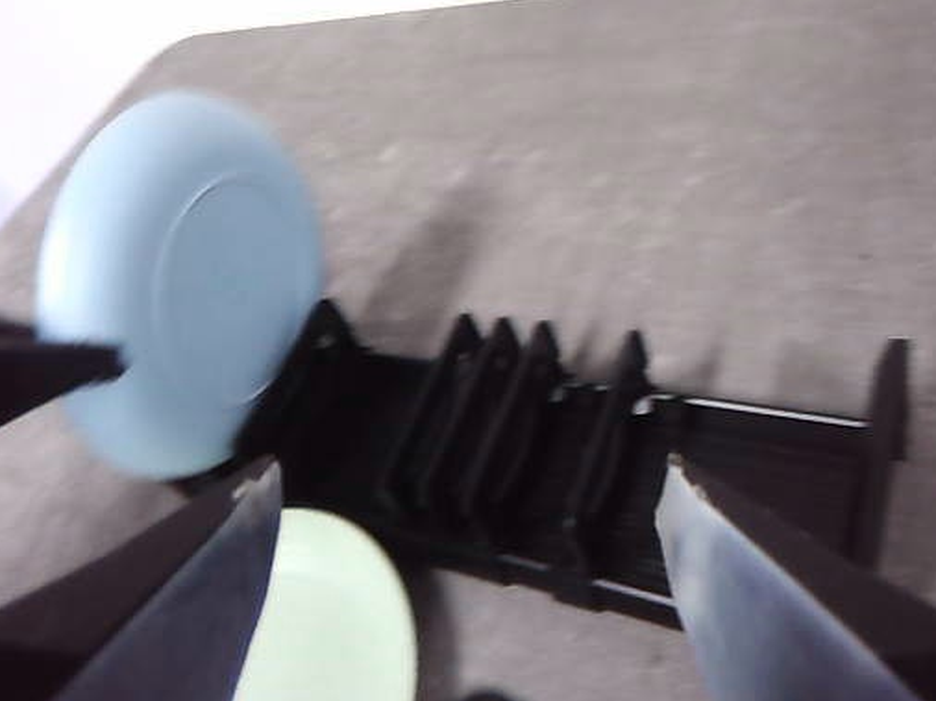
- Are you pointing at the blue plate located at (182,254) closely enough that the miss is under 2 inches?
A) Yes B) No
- B) No
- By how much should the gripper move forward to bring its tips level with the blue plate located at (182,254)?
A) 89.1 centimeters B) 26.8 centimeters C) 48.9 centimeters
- B) 26.8 centimeters
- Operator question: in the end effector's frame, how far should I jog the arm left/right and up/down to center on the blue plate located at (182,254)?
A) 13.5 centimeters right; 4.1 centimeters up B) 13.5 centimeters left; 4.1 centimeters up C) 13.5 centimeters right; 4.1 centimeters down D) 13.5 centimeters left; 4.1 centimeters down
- D) 13.5 centimeters left; 4.1 centimeters down
